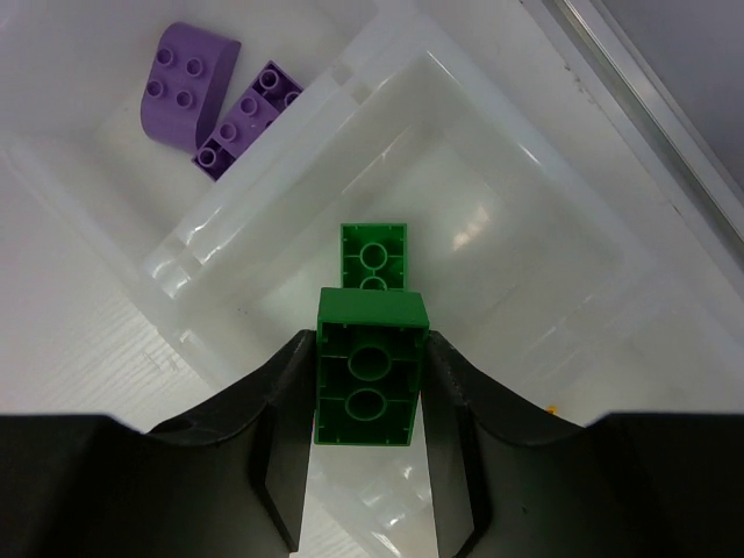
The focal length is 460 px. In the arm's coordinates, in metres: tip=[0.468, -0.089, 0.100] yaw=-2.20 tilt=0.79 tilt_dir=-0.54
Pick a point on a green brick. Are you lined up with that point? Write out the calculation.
Green brick: at (373, 331)
Going straight down, the gripper lands at: (368, 341)
Error right in the image ≈ 0.002 m
Error up in the image ≈ 0.005 m
Image right, in the arm's axes = (cos(yaw), sin(yaw)) = (cos(-2.20), sin(-2.20)) = (-0.589, -0.808)
Image up, in the arm's axes = (-sin(yaw), cos(yaw)) = (0.808, -0.589)
Move = error right · image right + error up · image up = 0.002 · (-0.589, -0.808) + 0.005 · (0.808, -0.589) = (0.003, -0.005) m
New position = tip + move = (0.468, -0.089) + (0.003, -0.005) = (0.471, -0.094) m
Distance to move = √(0.003² + (-0.005)²) = 0.006 m
Lined up (within 0.02 m)? 0.006 < 0.02, so yes
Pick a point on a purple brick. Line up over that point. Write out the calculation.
Purple brick: at (194, 58)
Going straight down, the gripper lands at: (368, 341)
Error right in the image ≈ -0.092 m
Error up in the image ≈ 0.123 m
Image right, in the arm's axes = (cos(yaw), sin(yaw)) = (cos(-2.20), sin(-2.20)) = (-0.589, -0.808)
Image up, in the arm's axes = (-sin(yaw), cos(yaw)) = (0.808, -0.589)
Move = error right · image right + error up · image up = -0.092 · (-0.589, -0.808) + 0.123 · (0.808, -0.589) = (0.154, 0.002) m
New position = tip + move = (0.468, -0.089) + (0.154, 0.002) = (0.622, -0.087) m
Distance to move = √(0.154² + 0.002²) = 0.154 m
Lined up to begin with (within 0.02 m)? 0.154 ≥ 0.02, so no
